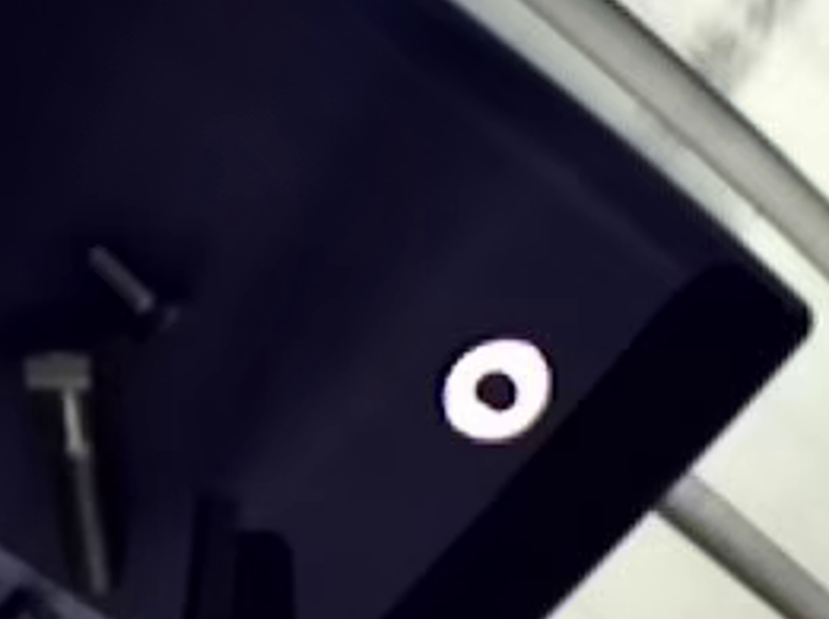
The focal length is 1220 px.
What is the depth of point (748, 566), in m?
0.21
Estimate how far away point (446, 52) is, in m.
0.17
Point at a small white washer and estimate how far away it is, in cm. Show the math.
Position in the image: (506, 357)
Edges: (443, 390), (551, 390)
Size in the image = 551 − 443 = 108 px
Physical size ≈ 1.7 cm
Distance = focal length × physical size / size in the image = 1220 × 1.7 / 108 = 19.2 cm
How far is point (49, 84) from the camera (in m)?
0.17
